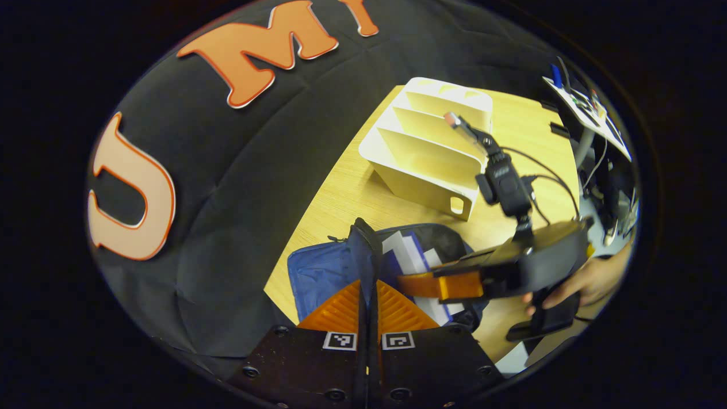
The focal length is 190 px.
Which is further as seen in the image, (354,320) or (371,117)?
(371,117)

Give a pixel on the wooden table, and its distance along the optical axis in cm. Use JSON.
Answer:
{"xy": [344, 198], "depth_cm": 55.7}

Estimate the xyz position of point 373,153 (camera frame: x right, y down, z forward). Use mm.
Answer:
(22, -126, 389)

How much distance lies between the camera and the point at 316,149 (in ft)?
1.727

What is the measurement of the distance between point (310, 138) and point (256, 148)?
0.578 feet

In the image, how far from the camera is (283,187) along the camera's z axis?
1.570 feet

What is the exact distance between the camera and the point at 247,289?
17.89 inches

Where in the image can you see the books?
(412,256)

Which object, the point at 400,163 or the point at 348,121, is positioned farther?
the point at 348,121

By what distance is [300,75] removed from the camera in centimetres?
34.8

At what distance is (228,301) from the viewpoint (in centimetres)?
36.5

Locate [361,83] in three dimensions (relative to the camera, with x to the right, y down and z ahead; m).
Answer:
(-0.005, -0.485, 0.514)

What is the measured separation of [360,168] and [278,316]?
66.7cm

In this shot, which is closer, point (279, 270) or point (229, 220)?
point (229, 220)

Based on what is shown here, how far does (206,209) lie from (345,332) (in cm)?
40.7

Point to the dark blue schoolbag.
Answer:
[317,273]

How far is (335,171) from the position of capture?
0.626 metres

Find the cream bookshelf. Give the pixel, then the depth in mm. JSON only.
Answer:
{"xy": [432, 147], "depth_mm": 348}

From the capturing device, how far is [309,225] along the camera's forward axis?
0.571 metres

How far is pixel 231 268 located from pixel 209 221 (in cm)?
18.0

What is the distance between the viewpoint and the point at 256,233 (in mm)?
445
